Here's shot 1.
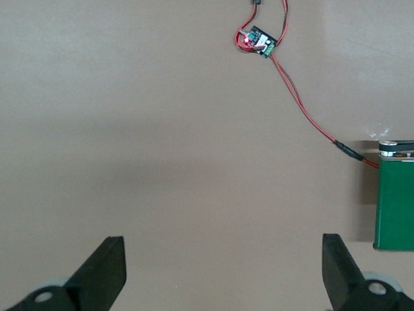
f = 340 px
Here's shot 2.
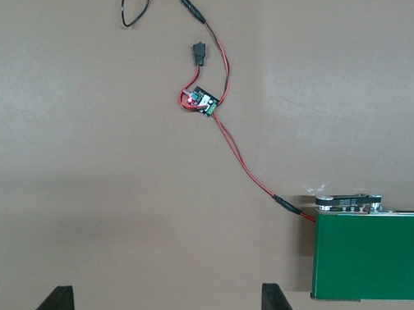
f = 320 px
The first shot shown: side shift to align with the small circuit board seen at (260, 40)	3 cm to the right.
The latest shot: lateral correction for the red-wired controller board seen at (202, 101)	3 cm to the right.
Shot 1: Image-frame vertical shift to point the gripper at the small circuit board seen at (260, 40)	Up.
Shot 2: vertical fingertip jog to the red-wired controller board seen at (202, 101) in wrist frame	15 cm up.
